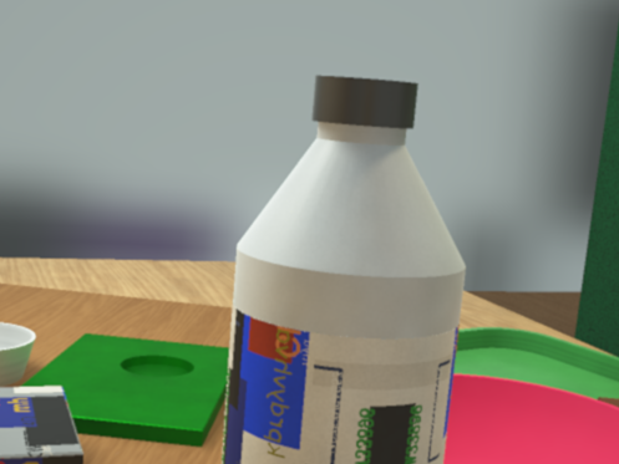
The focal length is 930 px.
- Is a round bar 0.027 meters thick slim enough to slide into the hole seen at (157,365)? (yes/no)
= Yes.
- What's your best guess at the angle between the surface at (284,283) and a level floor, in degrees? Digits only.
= 90
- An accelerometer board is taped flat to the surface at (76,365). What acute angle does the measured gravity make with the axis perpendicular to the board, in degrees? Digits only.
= 0
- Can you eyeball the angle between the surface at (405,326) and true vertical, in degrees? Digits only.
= 0
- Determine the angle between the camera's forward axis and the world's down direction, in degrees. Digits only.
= 82
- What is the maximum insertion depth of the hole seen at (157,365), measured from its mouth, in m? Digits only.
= 0.006
